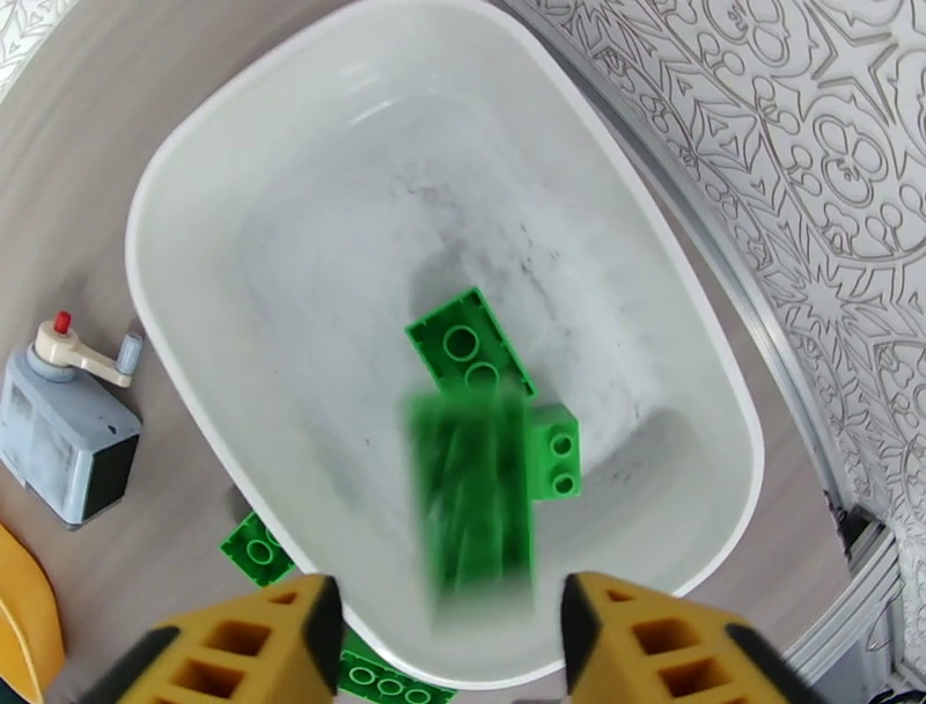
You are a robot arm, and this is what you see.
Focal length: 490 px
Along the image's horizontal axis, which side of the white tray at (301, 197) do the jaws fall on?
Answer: right
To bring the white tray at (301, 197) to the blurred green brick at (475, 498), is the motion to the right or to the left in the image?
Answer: right
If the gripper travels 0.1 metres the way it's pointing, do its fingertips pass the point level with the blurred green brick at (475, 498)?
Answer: Yes
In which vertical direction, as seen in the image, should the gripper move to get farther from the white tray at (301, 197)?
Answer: down
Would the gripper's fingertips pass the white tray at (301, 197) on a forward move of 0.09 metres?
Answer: No
